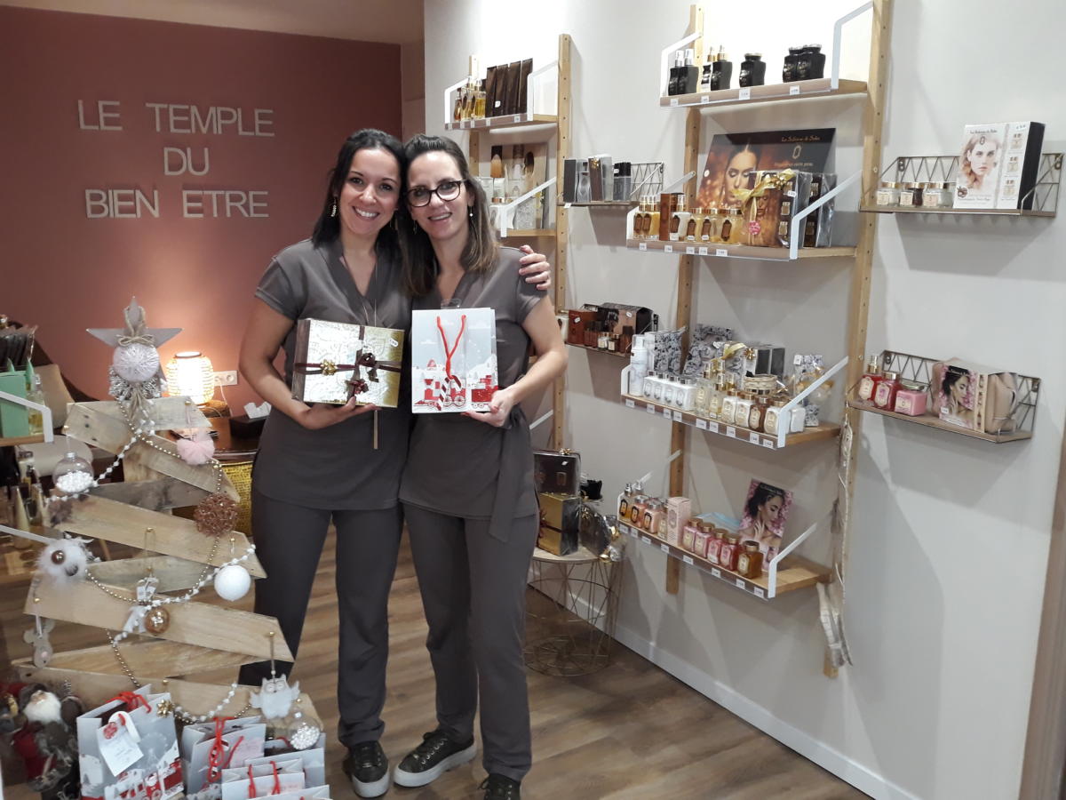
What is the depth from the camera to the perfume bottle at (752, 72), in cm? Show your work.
Opposite edges: (752, 53), (752, 87)
True span parallel to the image plane ≈ 9.3 cm
Span in the image = 87 - 53 = 34 px
Focal length ≈ 830 px
Depth = focal length × true span / span in the image = 830 × 9.3 / 34 = 227.0 cm
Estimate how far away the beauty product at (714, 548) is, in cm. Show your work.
Opposite edges: (717, 529), (712, 563)
True span parallel to the image plane ≈ 9.4 cm
Span in the image = √((717 - 712)² + (563 - 529)²) = 34 px
Depth = focal length × true span / span in the image = 830 × 9.4 / 34 = 229.5 cm
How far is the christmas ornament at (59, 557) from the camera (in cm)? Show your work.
Opposite edges: (37, 560), (88, 559)
True span parallel to the image plane ≈ 12.7 cm
Span in the image = √((88 - 37)² + (560 - 559)²) = 51 px
Depth = focal length × true span / span in the image = 830 × 12.7 / 51 = 206.7 cm
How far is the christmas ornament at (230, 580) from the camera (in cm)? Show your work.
Opposite edges: (213, 582), (252, 582)
True span parallel to the image plane ≈ 9.6 cm
Span in the image = 252 - 213 = 39 px
Depth = focal length × true span / span in the image = 830 × 9.6 / 39 = 204.3 cm
